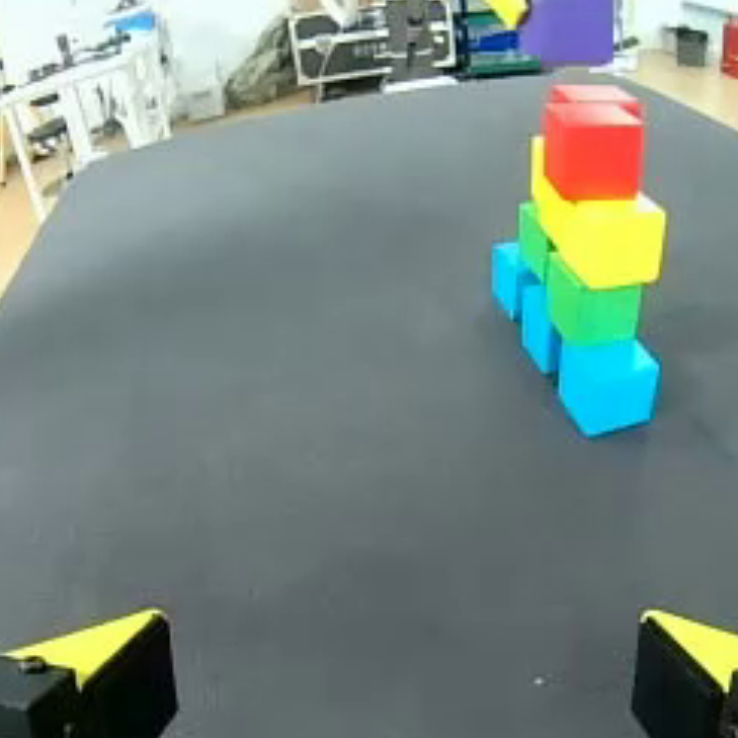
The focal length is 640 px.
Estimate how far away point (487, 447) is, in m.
0.256
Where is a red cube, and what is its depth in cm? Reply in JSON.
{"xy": [593, 144], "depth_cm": 21.1}
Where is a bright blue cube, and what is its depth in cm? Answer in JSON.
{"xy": [511, 268], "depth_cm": 31.2}
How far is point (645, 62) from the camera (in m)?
4.065
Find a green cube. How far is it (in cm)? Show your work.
Location: (593, 314)
Edge pixels: (547, 296), (640, 312)
Apparent size = √((640 - 547)² + (312 - 296)²) = 94 px
Real size ≈ 3.8 cm
Depth = focal length × real size / apparent size = 640 × 3.8 / 94 = 25.9 cm
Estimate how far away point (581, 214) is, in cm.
22.0
